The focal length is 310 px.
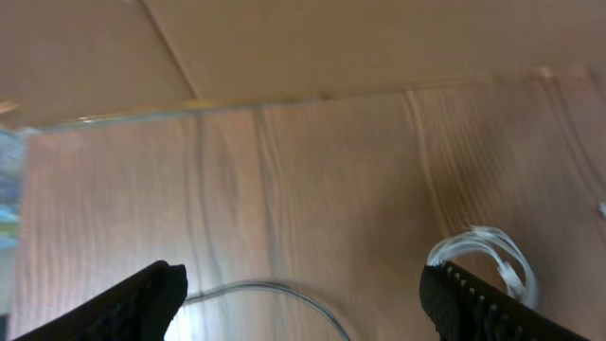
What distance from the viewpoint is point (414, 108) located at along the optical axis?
1.303 feet

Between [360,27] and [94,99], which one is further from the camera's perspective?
[94,99]

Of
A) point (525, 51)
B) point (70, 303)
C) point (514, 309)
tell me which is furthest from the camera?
point (525, 51)

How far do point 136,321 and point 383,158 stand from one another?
0.33m

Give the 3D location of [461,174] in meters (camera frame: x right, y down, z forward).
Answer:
(0.192, 0.005, 0.375)

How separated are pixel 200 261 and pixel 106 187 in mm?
137

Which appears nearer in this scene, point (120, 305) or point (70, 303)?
point (120, 305)

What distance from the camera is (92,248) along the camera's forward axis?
1.057 feet

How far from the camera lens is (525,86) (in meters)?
0.42

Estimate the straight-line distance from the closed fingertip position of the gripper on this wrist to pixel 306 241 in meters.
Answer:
0.25

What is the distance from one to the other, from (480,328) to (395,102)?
35.5 cm

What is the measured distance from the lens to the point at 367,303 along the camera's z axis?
325 millimetres

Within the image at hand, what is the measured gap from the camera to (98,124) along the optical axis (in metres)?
0.36

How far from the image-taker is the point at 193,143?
1.191 feet

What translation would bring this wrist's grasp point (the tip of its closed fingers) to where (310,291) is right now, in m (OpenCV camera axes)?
(0.006, 0.094, 0.230)

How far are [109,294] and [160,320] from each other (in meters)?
0.02

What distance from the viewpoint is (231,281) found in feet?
1.06

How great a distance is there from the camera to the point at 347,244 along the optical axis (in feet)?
1.12

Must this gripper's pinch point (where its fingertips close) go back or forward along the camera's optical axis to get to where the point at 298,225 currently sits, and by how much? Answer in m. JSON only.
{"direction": "forward", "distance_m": 0.249}

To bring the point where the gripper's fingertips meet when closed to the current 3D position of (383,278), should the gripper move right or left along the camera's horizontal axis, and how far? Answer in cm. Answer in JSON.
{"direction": "right", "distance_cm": 8.7}

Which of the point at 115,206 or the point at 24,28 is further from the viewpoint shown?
the point at 115,206

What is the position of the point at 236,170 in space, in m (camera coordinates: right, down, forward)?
(-0.080, 0.000, 0.357)

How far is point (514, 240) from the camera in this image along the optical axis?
357mm

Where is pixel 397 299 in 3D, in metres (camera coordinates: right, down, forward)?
(0.099, 0.138, 0.329)

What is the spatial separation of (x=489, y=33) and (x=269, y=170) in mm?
288

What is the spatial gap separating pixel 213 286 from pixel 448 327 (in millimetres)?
279

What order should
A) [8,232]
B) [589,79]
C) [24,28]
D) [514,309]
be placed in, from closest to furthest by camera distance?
[514,309] → [24,28] → [8,232] → [589,79]
